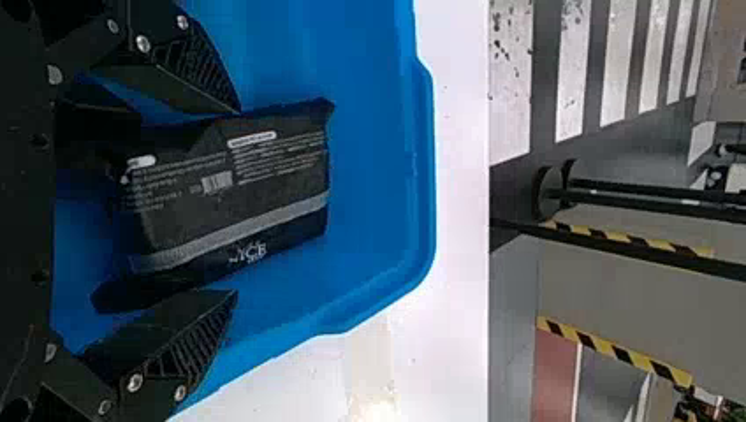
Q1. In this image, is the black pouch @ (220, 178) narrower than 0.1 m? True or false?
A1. true

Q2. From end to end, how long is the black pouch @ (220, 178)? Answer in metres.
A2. about 0.103 m

